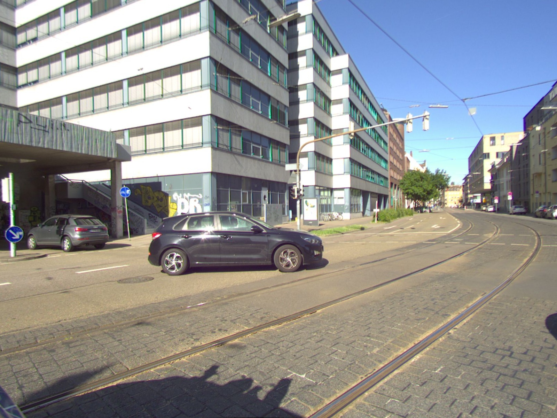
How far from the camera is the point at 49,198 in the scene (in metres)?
24.5

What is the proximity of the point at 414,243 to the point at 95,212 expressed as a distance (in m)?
24.1

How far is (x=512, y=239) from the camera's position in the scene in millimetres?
15902

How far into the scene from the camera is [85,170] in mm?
22727

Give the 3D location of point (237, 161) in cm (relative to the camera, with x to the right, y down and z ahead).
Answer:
(-312, -350, 2585)

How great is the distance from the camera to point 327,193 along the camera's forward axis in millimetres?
44706

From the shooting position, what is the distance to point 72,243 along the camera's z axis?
14281mm

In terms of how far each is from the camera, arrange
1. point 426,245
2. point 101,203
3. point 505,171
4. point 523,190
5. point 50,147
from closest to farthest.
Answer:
1. point 426,245
2. point 50,147
3. point 101,203
4. point 523,190
5. point 505,171

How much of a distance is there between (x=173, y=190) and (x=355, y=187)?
29633 mm

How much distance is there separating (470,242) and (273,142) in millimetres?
20576

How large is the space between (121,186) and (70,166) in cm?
381

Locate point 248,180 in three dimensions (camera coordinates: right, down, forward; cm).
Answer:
(-238, -223, 2745)

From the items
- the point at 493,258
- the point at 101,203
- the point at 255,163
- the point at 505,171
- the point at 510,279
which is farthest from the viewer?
the point at 505,171

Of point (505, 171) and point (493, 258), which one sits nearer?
point (493, 258)

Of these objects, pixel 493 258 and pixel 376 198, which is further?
pixel 376 198

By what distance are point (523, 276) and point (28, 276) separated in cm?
1175

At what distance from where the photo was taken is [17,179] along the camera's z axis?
2607 centimetres

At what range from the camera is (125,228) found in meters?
23.6

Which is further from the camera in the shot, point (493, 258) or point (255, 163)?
point (255, 163)

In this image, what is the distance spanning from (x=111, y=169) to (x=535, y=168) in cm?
5848

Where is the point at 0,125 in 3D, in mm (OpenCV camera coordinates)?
(-11804, -3437, 13965)

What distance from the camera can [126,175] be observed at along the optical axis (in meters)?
26.0

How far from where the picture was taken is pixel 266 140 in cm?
3107
